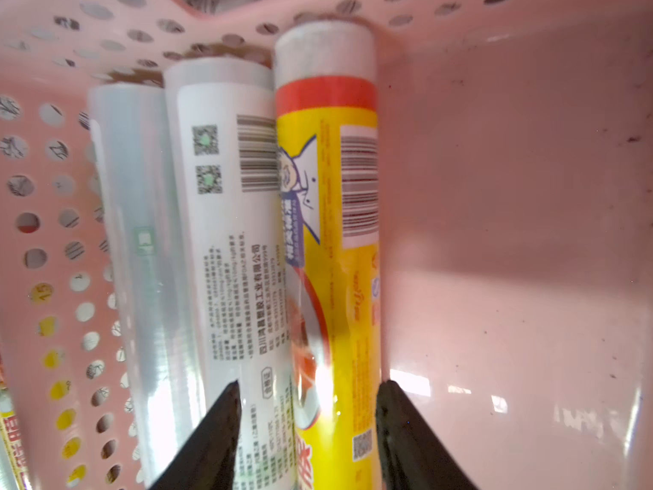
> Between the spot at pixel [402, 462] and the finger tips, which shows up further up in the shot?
the finger tips
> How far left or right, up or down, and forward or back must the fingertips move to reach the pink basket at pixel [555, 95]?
right: 4 in, up: 3 in, forward: 2 in
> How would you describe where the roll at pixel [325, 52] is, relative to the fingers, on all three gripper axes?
right: 0 in, up: 4 in, forward: 2 in
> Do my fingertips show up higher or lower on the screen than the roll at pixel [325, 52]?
lower
